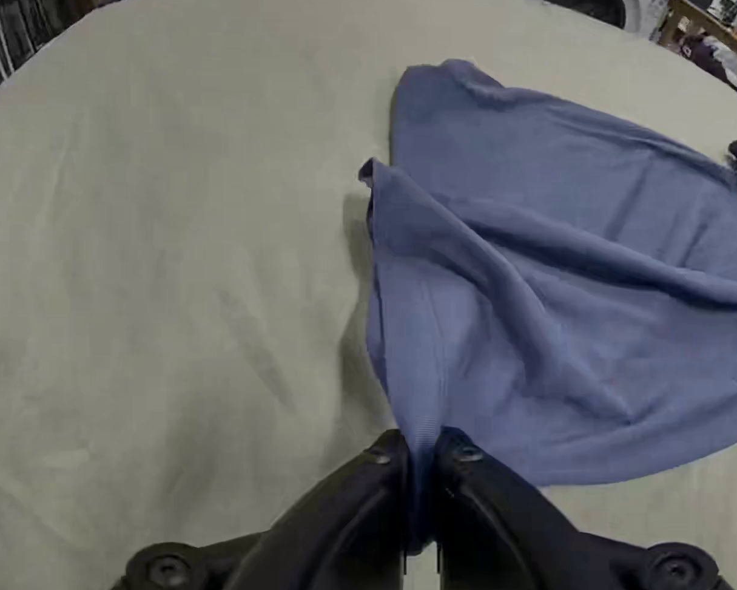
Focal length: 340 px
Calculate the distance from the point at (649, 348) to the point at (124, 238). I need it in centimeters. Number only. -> 32.9
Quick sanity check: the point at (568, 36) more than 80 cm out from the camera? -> No.
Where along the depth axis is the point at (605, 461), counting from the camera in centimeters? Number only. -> 14.2
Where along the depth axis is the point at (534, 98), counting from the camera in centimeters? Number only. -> 24.7
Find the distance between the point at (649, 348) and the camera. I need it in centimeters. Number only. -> 16.4
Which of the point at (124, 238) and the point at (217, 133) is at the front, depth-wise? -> point at (124, 238)
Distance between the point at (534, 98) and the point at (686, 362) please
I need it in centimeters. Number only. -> 24.7
